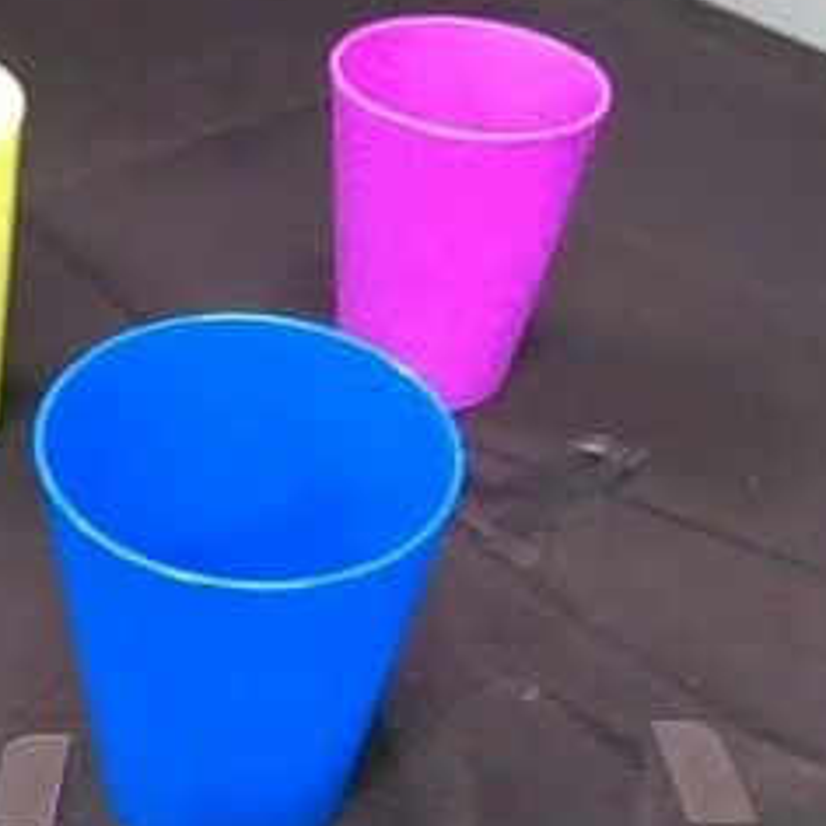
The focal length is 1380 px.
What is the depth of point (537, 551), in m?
0.309
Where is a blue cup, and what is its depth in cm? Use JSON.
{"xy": [246, 470], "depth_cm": 24.7}
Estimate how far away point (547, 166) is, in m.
0.299
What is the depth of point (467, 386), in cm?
34.2
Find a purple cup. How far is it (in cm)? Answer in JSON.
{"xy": [526, 103], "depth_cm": 34.1}
